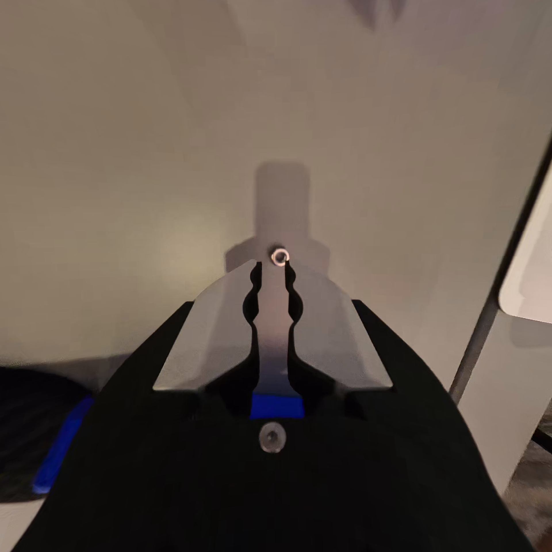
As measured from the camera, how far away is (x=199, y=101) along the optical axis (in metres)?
0.184

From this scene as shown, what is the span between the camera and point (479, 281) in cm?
26.4

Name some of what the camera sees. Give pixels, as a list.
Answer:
- nut (279, 256)

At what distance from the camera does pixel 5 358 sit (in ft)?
0.654

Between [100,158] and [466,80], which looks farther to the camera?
[466,80]

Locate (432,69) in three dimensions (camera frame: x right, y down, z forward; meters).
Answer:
(0.140, -0.185, 0.208)

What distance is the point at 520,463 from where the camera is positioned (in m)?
1.516

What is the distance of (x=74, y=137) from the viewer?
17.5 centimetres

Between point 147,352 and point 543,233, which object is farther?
point 543,233

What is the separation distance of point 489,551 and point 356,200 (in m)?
0.222

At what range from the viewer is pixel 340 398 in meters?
0.062

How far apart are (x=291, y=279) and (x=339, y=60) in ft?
0.658

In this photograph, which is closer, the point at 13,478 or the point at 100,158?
the point at 100,158

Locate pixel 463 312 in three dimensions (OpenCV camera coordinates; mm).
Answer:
(219, 42, 270)

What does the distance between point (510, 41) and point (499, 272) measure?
0.222 m

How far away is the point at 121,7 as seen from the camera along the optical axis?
0.539ft

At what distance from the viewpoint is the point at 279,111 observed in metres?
0.195

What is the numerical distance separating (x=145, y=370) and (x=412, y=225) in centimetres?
25.7
